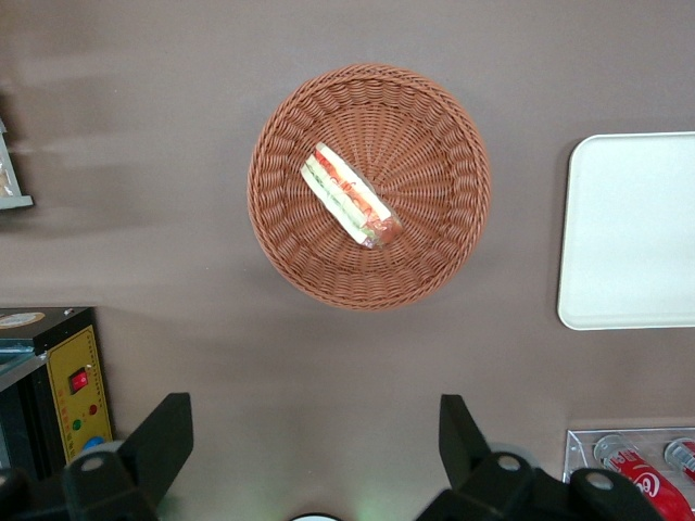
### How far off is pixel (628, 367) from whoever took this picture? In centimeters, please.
61.7 cm.

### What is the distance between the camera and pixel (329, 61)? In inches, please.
20.8 in.

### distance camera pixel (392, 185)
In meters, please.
0.545 m.

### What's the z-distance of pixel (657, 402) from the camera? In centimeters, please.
62.9 cm.

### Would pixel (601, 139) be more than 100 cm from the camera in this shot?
No.

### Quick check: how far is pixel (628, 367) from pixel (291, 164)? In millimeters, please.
566 mm.

